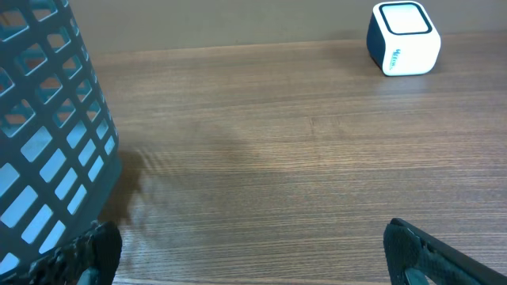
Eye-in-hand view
The gripper's remaining advance to be level with the basket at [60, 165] is 105 millimeters.
The left/right gap between the gripper fingers and the basket measures 155 millimeters to the left.
